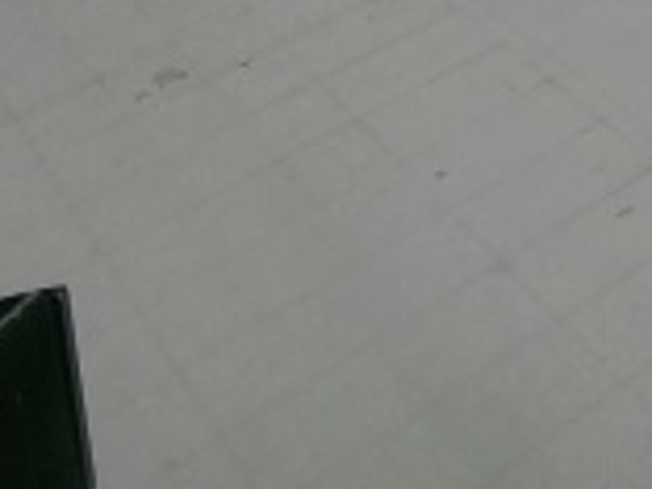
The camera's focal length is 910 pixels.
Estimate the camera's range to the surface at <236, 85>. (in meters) Depth: 0.250 m.
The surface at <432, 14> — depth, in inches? About 10.2 in.
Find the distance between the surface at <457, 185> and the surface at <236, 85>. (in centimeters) Around 7.0 cm, point to point.
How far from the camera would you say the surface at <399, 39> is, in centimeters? Looks like 25.4 cm.
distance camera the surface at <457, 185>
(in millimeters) Maybe 217 mm.
